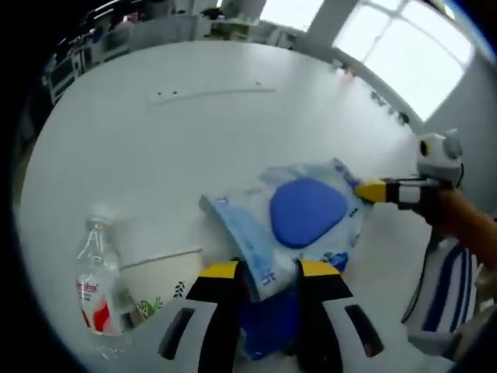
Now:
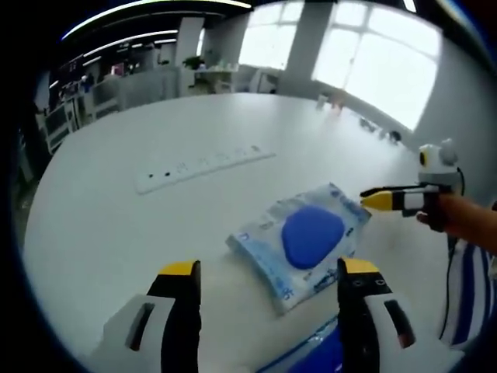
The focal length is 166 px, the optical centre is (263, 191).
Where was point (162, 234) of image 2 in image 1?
[162, 134]
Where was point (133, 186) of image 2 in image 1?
[143, 103]
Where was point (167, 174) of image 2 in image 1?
[175, 92]
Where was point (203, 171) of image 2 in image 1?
[208, 93]
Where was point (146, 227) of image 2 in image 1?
[149, 130]
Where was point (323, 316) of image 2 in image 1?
hidden
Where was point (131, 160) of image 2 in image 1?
[143, 85]
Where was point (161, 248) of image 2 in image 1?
[158, 144]
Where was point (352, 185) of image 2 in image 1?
[345, 133]
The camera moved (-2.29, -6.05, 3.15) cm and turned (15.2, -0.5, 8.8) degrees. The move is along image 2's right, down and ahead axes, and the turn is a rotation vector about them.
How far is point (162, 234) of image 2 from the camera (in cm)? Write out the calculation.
In image 1: (162, 134)
Lens distortion: too large to triangulate
Depth by eye ~ 18.0 cm
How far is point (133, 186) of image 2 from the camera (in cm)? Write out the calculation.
In image 1: (143, 103)
Lens distortion: too large to triangulate
Depth by eye ~ 21.8 cm
